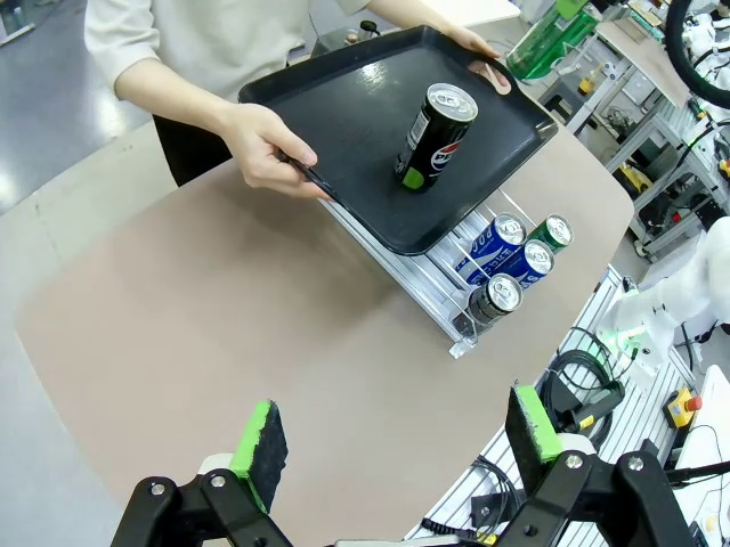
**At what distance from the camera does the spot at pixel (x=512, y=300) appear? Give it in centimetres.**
50.7 centimetres.

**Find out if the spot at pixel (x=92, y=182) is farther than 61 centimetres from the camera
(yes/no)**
Yes.

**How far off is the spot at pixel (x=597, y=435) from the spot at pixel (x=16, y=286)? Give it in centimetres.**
192.0 centimetres.

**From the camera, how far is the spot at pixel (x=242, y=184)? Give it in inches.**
24.4 inches.

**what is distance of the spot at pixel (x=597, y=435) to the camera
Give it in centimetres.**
74.2 centimetres.

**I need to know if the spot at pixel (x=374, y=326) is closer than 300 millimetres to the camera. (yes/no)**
No.

